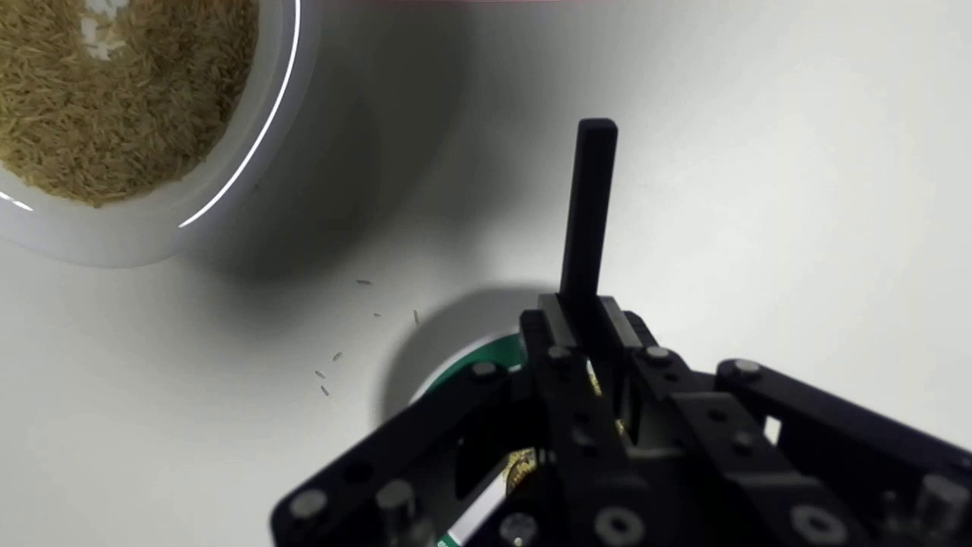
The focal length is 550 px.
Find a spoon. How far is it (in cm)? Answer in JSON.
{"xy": [589, 206], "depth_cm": 15.8}
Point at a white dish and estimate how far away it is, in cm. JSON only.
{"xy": [113, 235], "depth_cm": 26.4}
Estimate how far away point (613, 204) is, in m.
0.29
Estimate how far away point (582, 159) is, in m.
0.15
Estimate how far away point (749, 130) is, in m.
0.28
